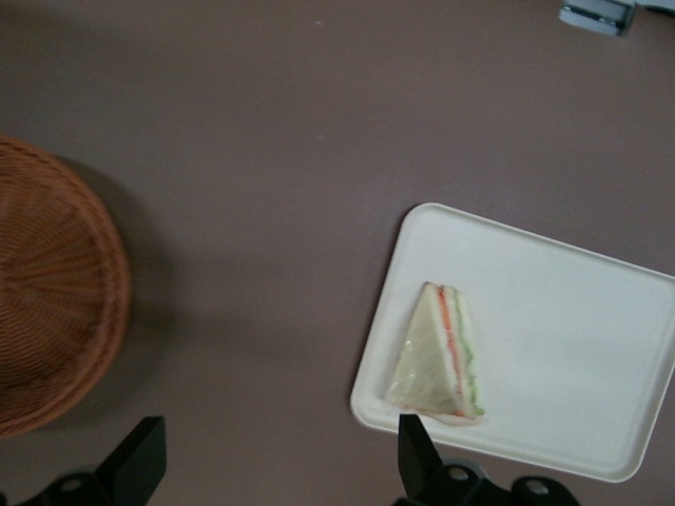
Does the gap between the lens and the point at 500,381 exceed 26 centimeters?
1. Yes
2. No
1
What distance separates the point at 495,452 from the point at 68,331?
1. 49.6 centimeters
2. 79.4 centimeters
1
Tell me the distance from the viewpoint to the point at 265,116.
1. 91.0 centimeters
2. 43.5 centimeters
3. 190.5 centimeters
2
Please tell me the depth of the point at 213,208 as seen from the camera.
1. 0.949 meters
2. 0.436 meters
2
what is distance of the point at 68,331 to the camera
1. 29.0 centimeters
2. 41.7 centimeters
2
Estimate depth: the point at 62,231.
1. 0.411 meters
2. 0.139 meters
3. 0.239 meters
1
